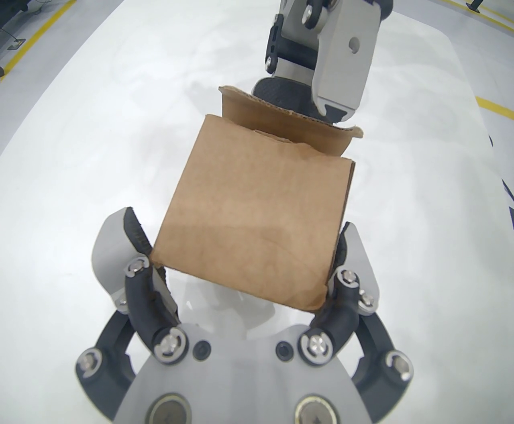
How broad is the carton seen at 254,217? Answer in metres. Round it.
0.08 m

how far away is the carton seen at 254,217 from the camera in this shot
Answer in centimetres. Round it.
9 cm

